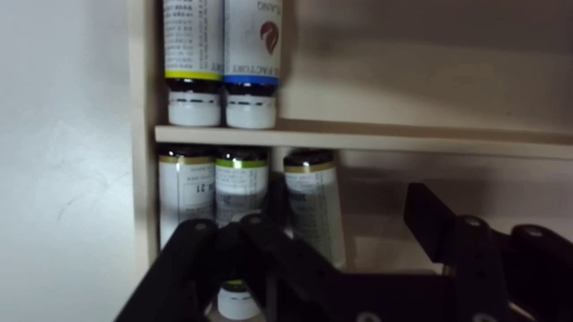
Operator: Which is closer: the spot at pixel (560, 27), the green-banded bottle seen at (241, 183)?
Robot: The green-banded bottle seen at (241, 183).
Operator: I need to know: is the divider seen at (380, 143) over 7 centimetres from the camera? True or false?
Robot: True.
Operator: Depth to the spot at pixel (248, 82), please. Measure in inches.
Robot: 5.3 inches.
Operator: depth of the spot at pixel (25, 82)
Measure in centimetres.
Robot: 14.4 centimetres.
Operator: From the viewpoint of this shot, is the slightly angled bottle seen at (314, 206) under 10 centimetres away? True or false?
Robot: False.
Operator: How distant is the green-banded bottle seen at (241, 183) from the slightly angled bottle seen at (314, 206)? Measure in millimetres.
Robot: 34 millimetres.
